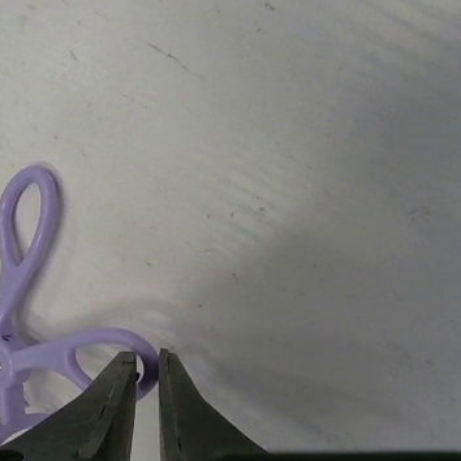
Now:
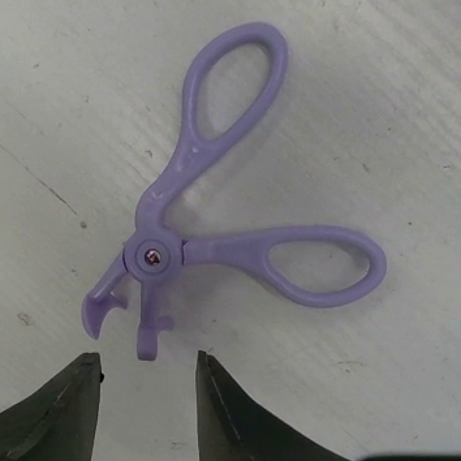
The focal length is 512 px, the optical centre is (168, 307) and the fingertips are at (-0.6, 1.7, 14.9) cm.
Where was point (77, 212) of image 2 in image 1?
out of view
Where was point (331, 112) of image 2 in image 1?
[104, 222]
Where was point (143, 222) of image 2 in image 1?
out of view
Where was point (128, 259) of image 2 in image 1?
out of view
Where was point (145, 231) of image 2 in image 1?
out of view
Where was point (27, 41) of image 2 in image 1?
out of view
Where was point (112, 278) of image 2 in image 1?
out of view
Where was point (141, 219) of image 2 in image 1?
out of view
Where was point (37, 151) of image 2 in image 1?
out of view
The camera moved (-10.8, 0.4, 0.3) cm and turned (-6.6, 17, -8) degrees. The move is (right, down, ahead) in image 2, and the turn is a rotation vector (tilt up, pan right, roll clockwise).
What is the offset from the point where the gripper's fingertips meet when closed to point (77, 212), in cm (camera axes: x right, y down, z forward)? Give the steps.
In image 1: out of view, so can't triangulate
Depth ≈ 17.7 cm
Right of the camera = (x − centre x) × depth / focal length = (77 − 168) × 17.7 / 512 = -3.1 cm
Down from the camera = (y − centre y) × depth / focal length = (212 − 307) × 17.7 / 512 = -3.3 cm
From the fingertips = (right, down, depth) − fingertips = (-3.1, -3.3, 17.7) − (-0.6, 1.7, 14.9) = (-2.5, -5.0, 2.8) cm
Between the fingers? no
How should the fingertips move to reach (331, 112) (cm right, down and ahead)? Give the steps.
In image 1: (104, 222)
Lens distortion: small
Corrected for the turn = (104, 222) rotated by (6.6, -17, 8) degrees = (-46, 129)
Shift in x = -46 − 331 = -377 px
Pixels from centre = -46 − 168 = -214 px
Depth = (focal length × move right − pixels from centre × move ahead) / shift = (512 × (-10.8) − (-214) × 0.3) / (-377) = (-5529.6 − (-64.2)) / (-377) = -5465.4 / (-377) = 14.5 cm
Right of the camera = (x − centre x) × depth / focal length = (331 − 168) × 14.5 / 512 = 4.6 cm
Down from the camera = (y − centre y) × depth / focal length = (112 − 307) × 14.5 / 512 = -5.5 cm
From the fingertips = (right, down, depth) − fingertips = (4.6, -5.5, 14.5) − (-0.6, 1.7, 14.9) = (5.2, -7.2, -0.4) cm
Between the fingers? no
